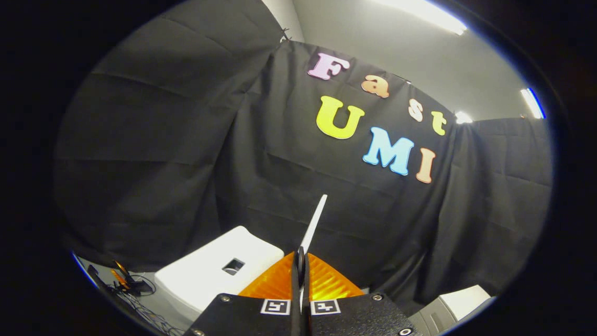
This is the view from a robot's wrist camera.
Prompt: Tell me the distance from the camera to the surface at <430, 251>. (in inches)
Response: 32.4 inches

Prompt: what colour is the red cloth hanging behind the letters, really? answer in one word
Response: black

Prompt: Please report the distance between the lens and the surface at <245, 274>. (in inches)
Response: 11.6 inches

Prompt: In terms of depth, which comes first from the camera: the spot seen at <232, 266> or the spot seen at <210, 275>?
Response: the spot seen at <210, 275>

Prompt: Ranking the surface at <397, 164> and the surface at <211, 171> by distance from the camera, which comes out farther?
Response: the surface at <397, 164>

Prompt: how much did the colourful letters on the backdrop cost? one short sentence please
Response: i can't tell what the letters cost from a photo.

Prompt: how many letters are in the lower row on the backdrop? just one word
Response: three

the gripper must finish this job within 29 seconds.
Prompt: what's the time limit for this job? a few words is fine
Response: 29 seconds

